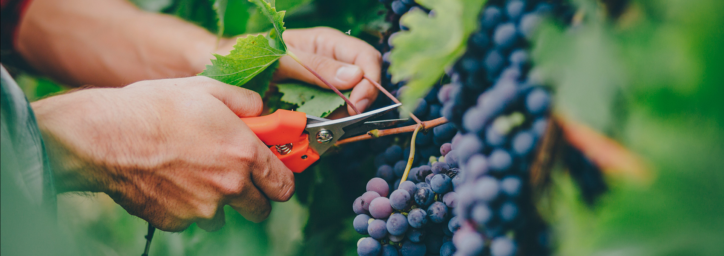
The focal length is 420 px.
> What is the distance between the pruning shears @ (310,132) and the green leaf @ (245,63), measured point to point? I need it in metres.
0.049 metres.
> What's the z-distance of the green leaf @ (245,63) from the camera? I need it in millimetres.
216 millimetres.
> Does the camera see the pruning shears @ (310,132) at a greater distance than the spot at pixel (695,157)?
Yes.
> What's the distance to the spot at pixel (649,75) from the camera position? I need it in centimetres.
10.1 centimetres.
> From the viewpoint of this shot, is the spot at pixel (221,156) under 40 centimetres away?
Yes.
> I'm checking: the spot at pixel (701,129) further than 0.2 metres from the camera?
No.
